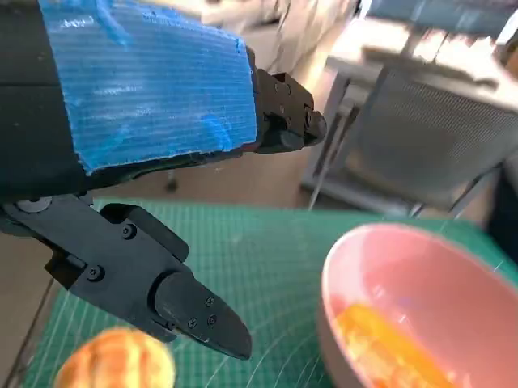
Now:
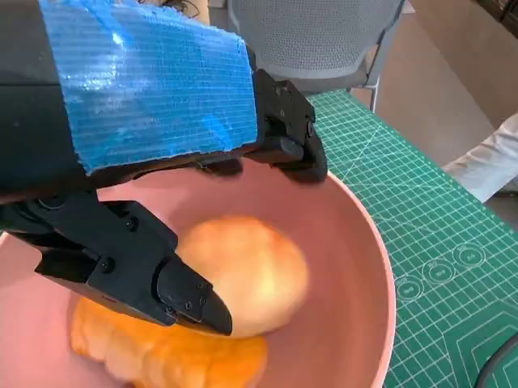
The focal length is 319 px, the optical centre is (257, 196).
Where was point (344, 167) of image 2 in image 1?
hidden
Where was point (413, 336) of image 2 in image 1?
out of view
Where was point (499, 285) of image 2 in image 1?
out of view
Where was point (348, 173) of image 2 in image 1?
hidden
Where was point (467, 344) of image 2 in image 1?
out of view
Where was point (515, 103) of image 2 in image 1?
out of view
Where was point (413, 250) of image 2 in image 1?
out of view
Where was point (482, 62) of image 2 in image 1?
out of view
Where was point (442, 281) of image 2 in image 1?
out of view
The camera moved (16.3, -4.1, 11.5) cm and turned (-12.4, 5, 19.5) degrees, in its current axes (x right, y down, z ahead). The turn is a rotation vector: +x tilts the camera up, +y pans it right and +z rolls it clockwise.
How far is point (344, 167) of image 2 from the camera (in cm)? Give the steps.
Match in image 1: hidden, so can't triangulate
Depth by eye ≈ 34.6 cm
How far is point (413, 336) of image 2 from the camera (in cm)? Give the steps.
Match in image 1: out of view, so can't triangulate
Depth by eye ≈ 22.8 cm
